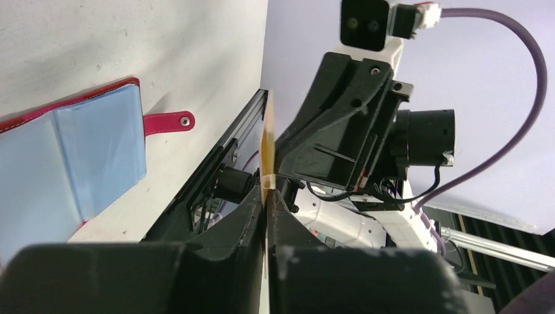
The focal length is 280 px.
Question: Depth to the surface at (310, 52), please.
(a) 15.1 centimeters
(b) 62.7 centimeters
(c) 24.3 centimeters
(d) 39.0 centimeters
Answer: b

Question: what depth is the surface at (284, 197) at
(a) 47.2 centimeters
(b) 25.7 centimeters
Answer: a

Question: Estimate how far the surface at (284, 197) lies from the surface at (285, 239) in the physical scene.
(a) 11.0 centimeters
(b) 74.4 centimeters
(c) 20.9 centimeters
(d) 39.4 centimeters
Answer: d

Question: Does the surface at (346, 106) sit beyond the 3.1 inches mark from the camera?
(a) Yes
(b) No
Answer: a

